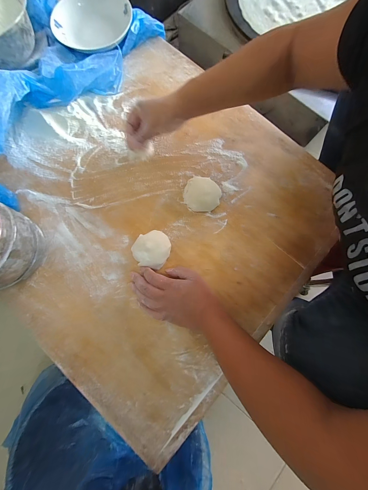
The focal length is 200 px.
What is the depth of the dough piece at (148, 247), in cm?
40.4
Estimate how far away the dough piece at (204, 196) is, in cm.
43.1
